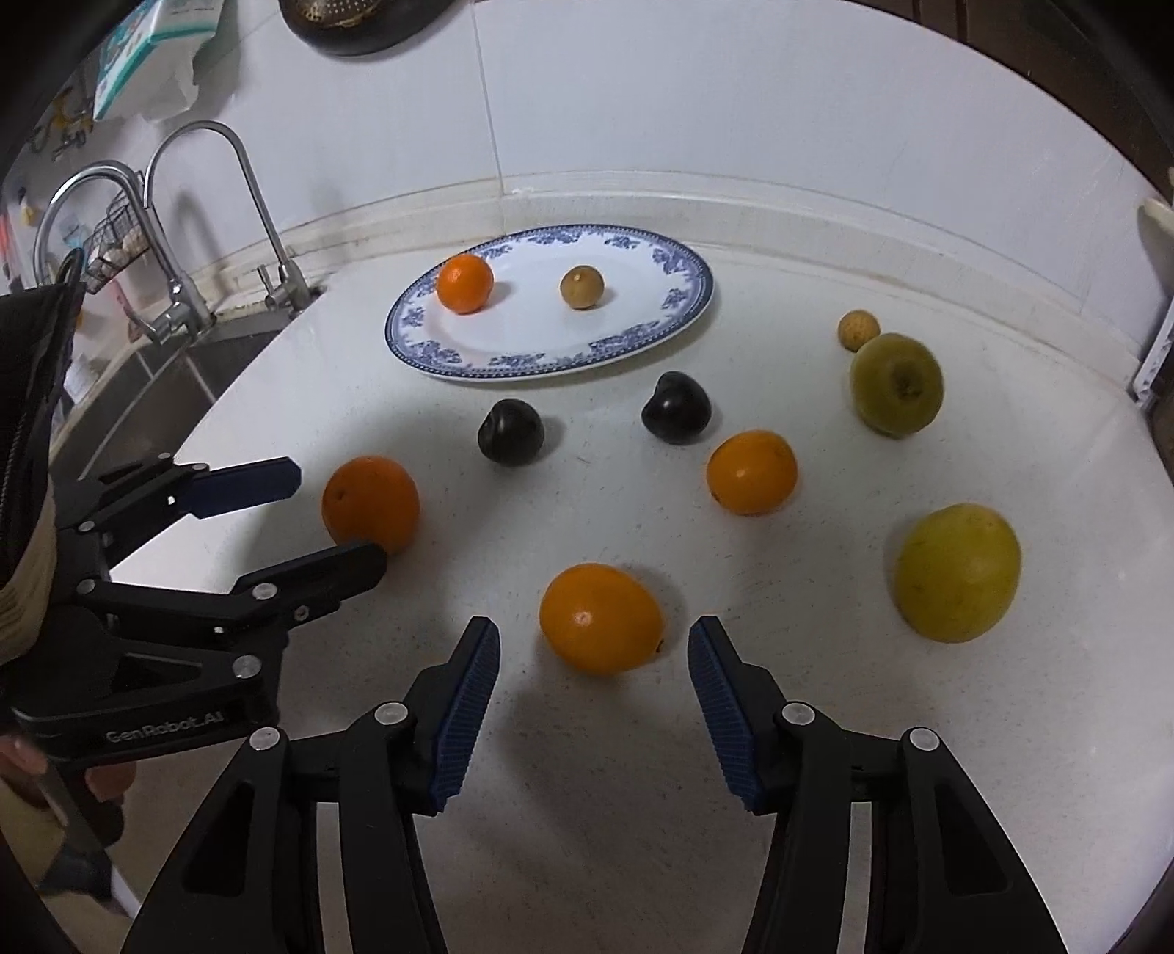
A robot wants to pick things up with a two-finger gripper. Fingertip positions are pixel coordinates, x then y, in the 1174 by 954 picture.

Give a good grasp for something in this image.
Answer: [[618, 420], [732, 429]]

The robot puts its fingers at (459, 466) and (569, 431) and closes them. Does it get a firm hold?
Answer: Yes

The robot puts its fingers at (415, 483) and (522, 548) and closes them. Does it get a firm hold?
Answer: No

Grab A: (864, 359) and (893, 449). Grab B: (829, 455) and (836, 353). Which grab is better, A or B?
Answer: A

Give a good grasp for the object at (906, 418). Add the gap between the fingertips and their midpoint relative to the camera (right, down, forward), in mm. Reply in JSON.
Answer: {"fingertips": [[810, 373], [961, 432]], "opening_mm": 85, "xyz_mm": [141, -49, 179]}

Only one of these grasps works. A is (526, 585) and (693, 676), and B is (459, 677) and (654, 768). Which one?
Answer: A

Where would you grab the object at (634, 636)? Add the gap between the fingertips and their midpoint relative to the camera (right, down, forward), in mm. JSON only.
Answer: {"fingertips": [[564, 702], [637, 567]], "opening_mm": 51, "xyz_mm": [3, 40, 138]}

